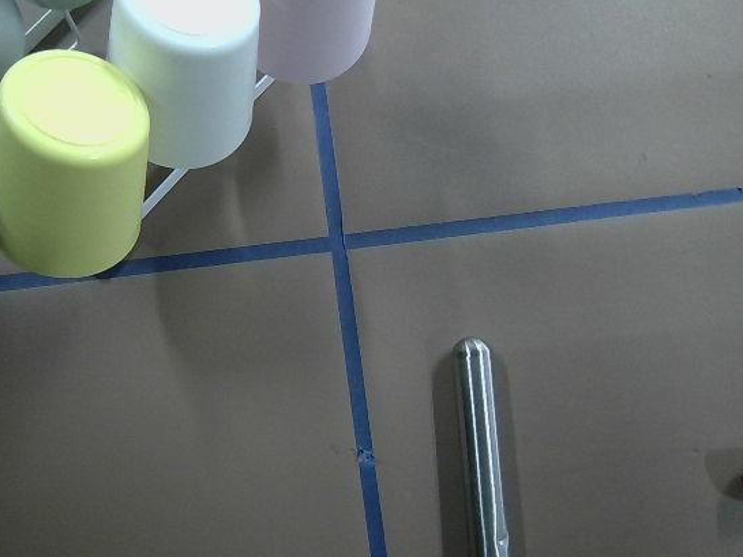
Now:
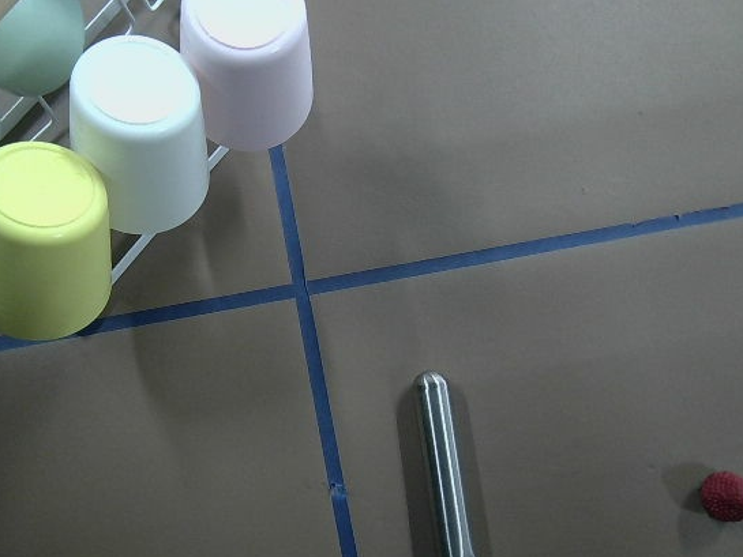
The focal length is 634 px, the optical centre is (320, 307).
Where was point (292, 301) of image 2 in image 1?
[327, 255]
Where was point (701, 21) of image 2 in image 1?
out of view
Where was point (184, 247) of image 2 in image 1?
[215, 189]
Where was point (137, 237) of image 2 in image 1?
[169, 171]
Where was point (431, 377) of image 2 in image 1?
[473, 344]
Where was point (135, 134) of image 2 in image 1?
[187, 46]
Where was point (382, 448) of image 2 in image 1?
[415, 416]
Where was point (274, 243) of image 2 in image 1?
[312, 191]
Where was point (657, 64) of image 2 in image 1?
[731, 24]
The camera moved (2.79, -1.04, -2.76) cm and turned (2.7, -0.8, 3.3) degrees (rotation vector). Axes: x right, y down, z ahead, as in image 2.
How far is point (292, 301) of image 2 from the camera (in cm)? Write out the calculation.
Match in image 1: (327, 255)
Lens distortion: small
Without the rotation = (327, 255) rotated by (-2.7, 0.8, -3.3) degrees = (334, 284)
Parallax in x = 334 - 292 = 42 px
Pixels from centre = 334 - 320 = 14 px
Depth = (focal length × move right - pixels from centre × move ahead) / parallax = (634 × 2.79 - 14 × (-2.76)) / 42 = (1768.86 - (-38.64)) / 42 = 1807.5 / 42 = 43.0 cm
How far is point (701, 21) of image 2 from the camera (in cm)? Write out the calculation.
Match in image 1: out of view, so can't triangulate
Depth ≈ 45.6 cm
